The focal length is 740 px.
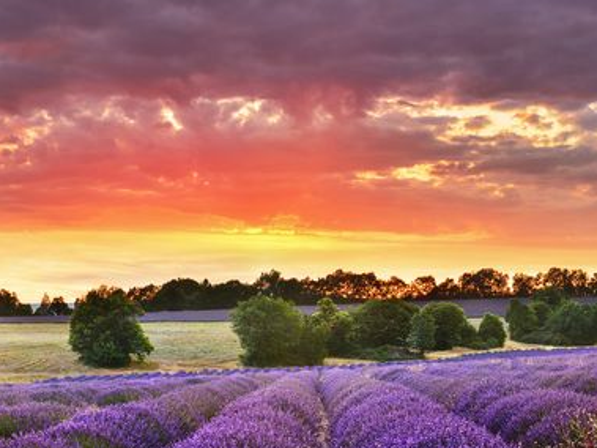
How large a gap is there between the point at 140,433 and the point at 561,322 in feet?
206

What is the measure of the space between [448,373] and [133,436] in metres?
10.5

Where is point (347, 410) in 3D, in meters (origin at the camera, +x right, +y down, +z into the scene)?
(0.59, 2.25, 8.93)

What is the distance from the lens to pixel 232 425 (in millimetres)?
5984

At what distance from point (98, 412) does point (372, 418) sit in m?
2.95

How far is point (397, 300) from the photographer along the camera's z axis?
60.5 meters

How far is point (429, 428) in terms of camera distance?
207 inches

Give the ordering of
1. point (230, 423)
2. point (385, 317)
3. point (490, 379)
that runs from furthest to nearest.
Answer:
point (385, 317) → point (490, 379) → point (230, 423)

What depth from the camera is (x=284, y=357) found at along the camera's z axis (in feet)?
161

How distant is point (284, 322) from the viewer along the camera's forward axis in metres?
48.9

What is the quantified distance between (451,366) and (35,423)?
47.6 feet

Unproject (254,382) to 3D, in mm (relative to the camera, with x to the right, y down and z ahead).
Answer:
(-1022, 3654, 16999)

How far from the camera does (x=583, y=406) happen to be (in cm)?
609

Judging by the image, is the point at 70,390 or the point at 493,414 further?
the point at 70,390

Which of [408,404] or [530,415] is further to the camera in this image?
[408,404]

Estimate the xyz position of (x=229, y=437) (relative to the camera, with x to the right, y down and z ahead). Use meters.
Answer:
(-0.49, 1.50, 5.18)

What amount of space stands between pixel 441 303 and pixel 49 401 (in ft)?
177

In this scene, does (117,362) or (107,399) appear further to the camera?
(117,362)

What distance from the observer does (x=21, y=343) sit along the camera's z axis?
5750 cm

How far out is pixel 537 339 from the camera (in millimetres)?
66114

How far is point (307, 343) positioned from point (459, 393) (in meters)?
40.7

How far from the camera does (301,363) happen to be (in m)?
50.0

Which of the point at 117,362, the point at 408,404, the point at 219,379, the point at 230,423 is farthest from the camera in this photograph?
the point at 117,362
